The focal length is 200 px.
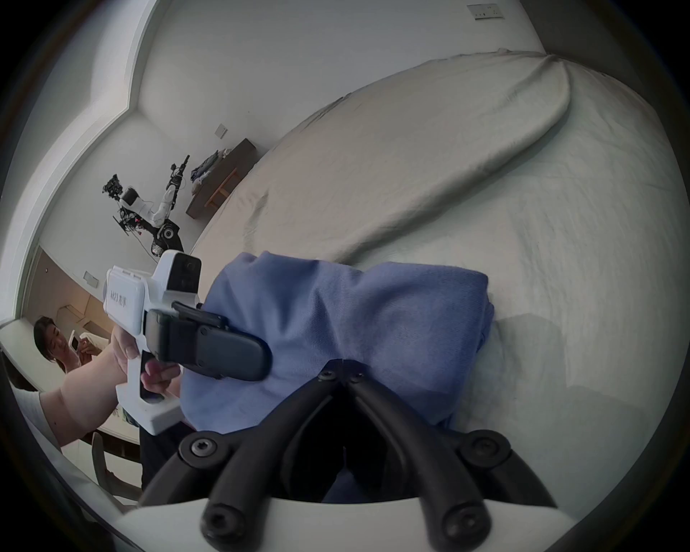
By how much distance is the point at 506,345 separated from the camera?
0.07 metres

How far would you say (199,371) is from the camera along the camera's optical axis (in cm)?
12.3

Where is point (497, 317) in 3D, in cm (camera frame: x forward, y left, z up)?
(8.4, -7.8, -2.1)

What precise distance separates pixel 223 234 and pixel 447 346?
0.64 meters

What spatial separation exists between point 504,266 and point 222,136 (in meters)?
2.26

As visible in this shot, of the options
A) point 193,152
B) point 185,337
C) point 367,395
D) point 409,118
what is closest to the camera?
point 367,395

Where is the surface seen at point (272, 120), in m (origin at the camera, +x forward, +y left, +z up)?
(1.232, 0.568, 1.219)

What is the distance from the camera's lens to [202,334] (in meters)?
0.12

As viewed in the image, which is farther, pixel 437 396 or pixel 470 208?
pixel 470 208

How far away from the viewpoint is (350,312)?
4.26 inches

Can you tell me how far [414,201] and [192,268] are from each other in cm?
20.0

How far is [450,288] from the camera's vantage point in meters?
0.09

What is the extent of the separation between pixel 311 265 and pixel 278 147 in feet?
4.06

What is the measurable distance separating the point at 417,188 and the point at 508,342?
0.14 metres

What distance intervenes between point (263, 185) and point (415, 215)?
56.1cm

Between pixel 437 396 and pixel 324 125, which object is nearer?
pixel 437 396

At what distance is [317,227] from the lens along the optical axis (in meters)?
0.22

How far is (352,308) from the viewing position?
4.24 inches

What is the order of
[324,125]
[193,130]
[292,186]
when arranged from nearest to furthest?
[292,186] → [324,125] → [193,130]

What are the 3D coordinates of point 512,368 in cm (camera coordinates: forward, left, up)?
(6.8, -7.9, -4.4)

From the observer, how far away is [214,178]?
49.77 inches

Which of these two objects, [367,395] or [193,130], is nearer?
[367,395]

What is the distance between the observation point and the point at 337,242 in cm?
18.3
